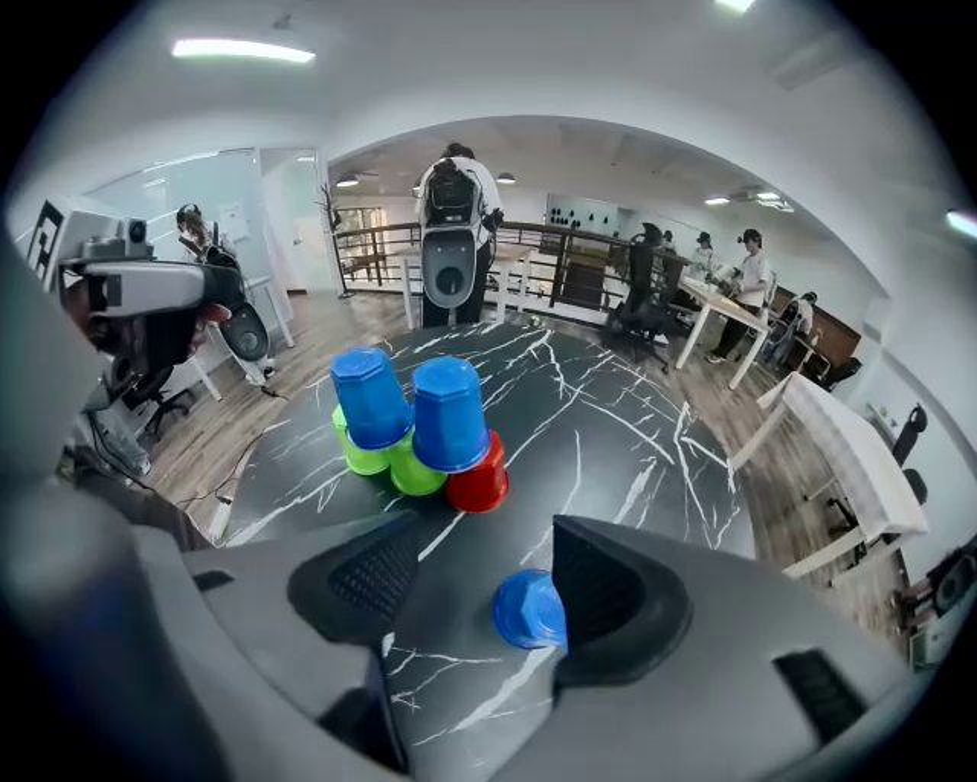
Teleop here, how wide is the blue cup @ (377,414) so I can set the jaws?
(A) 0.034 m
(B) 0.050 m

(B) 0.050 m

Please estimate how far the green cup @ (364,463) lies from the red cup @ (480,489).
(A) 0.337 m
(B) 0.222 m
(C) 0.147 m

(C) 0.147 m

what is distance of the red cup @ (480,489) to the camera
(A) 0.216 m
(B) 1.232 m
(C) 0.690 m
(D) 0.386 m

(A) 0.216 m

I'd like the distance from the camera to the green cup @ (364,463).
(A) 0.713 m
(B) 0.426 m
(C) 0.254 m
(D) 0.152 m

(C) 0.254 m

